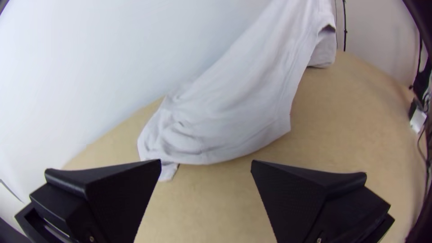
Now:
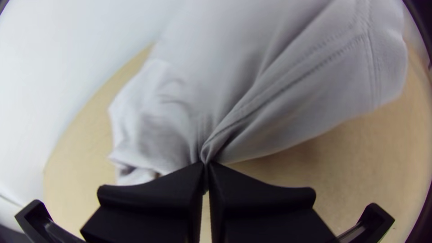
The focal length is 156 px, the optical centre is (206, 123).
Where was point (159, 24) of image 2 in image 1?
[171, 81]
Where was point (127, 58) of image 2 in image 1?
[146, 102]
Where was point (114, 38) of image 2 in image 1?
[139, 86]
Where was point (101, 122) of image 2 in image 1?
[127, 142]
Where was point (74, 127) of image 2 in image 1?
[100, 143]
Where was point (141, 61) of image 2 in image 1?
[158, 107]
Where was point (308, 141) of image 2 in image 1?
[251, 151]
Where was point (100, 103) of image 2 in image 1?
[125, 130]
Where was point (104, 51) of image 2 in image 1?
[131, 94]
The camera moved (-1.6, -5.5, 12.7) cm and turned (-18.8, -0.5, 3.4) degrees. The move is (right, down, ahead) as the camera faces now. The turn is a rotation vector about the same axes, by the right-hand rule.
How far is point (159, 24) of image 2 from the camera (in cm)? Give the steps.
In image 1: (171, 81)
Lens distortion: too large to triangulate
Depth by eye ≈ 28.7 cm
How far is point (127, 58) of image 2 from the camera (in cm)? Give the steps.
In image 1: (146, 102)
Lens distortion: too large to triangulate
Depth by eye ≈ 29.5 cm
